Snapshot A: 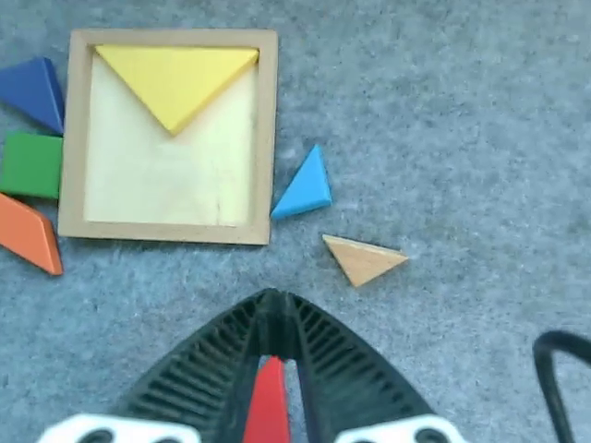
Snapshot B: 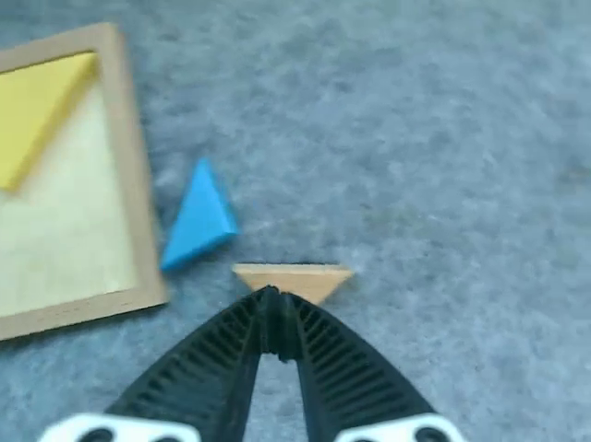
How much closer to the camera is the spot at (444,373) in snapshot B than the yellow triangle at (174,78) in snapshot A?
6.7 centimetres.

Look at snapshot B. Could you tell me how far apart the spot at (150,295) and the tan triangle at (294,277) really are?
5.8 centimetres.

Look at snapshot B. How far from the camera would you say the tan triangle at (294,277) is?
16.4 centimetres.

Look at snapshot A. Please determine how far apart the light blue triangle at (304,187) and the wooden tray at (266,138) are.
3.5 centimetres.

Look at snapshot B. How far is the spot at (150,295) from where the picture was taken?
16.7 centimetres.

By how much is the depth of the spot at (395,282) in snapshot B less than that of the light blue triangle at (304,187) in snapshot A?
5.9 centimetres.

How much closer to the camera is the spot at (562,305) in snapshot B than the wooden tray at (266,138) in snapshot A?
6.6 centimetres.

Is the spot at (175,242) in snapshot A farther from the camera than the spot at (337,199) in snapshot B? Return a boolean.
True

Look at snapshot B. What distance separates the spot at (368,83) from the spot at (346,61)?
1.3 centimetres.

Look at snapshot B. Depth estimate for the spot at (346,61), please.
17.3 centimetres.

